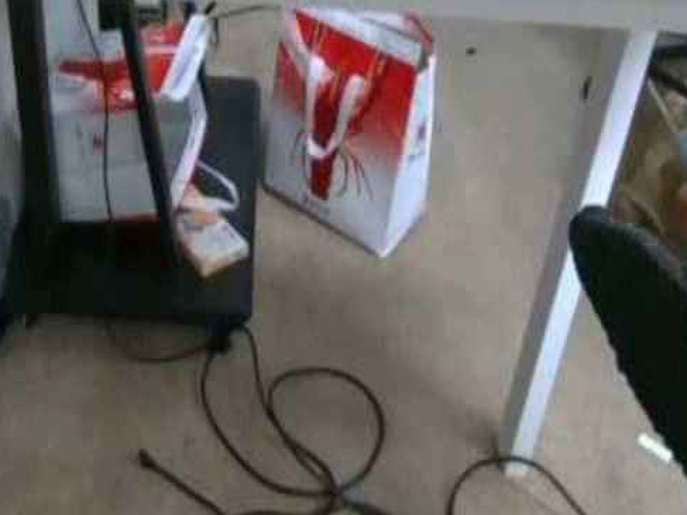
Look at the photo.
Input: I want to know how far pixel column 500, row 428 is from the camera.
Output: 111.5 cm.
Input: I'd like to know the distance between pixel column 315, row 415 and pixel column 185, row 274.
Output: 27.2 cm.
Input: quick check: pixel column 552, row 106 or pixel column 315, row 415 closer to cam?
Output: Pixel column 315, row 415.
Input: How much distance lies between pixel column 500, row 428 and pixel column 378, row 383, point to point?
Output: 18.8 cm.
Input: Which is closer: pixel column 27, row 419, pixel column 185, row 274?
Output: Pixel column 27, row 419.
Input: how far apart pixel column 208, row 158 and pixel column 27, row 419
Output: 54.6 cm.
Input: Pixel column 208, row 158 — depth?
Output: 135.1 cm.
